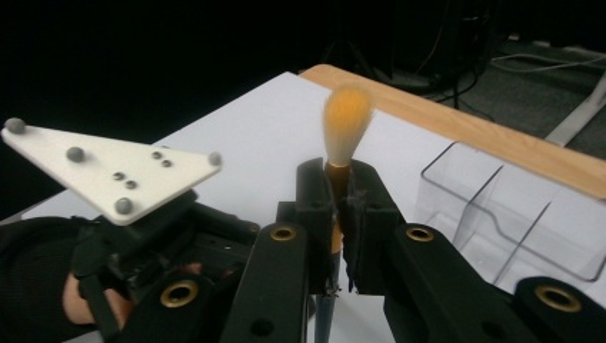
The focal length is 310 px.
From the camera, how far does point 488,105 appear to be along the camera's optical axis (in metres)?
1.491

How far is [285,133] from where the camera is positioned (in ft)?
1.624

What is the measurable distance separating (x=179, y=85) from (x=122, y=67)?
0.601 feet

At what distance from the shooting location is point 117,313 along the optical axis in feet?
0.519

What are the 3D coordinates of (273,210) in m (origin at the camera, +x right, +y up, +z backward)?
(-0.035, -0.049, -0.384)

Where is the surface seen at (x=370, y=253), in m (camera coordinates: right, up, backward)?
(0.017, -0.021, -0.079)

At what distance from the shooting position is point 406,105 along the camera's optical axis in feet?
1.771

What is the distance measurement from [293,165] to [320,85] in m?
0.255

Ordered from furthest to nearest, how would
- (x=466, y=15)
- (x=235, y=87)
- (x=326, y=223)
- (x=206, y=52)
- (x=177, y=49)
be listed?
1. (x=466, y=15)
2. (x=235, y=87)
3. (x=206, y=52)
4. (x=177, y=49)
5. (x=326, y=223)

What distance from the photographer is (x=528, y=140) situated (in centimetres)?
44.0

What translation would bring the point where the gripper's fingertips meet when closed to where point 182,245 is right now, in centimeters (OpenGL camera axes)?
(-8.2, -3.9, -7.6)

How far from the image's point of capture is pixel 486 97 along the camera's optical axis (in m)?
1.527

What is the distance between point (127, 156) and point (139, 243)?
0.161 feet

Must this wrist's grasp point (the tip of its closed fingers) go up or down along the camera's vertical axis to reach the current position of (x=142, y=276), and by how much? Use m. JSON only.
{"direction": "down", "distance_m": 0.050}

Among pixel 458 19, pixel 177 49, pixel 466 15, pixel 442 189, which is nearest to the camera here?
pixel 442 189

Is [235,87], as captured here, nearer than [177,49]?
No

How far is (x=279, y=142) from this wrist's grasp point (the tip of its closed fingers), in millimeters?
375

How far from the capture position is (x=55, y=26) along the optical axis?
0.686 meters

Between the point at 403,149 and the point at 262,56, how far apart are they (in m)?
0.979

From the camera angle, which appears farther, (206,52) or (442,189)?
(206,52)

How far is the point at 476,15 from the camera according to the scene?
1.486 meters

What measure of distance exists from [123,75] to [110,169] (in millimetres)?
831

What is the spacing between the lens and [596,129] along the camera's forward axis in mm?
1266

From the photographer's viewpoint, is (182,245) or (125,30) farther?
(125,30)

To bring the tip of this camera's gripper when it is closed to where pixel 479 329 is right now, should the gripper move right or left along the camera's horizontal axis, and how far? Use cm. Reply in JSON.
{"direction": "right", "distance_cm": 1.8}

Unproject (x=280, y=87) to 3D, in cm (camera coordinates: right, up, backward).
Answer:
(-4.2, 16.1, -60.0)

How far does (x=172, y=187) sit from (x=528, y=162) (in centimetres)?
44.7
